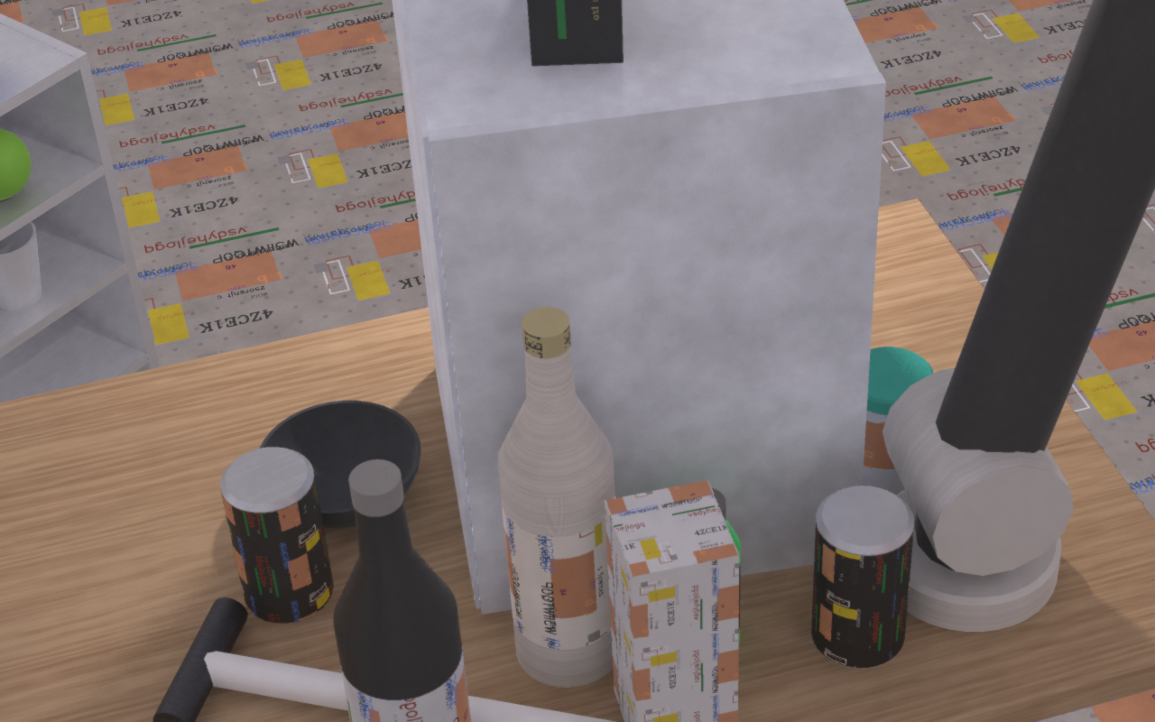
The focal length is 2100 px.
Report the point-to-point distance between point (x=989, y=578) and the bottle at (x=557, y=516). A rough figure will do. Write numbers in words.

Thirty-three centimetres.

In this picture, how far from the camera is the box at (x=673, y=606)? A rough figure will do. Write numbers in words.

One hundred thirty-two centimetres.

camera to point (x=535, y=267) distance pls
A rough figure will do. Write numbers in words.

One hundred thirty-three centimetres.

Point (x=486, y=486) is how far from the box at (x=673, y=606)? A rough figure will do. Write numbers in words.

Nineteen centimetres.

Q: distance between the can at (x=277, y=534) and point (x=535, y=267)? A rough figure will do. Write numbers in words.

Twenty-nine centimetres.

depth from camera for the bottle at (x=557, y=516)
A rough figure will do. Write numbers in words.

One hundred thirty-six centimetres.

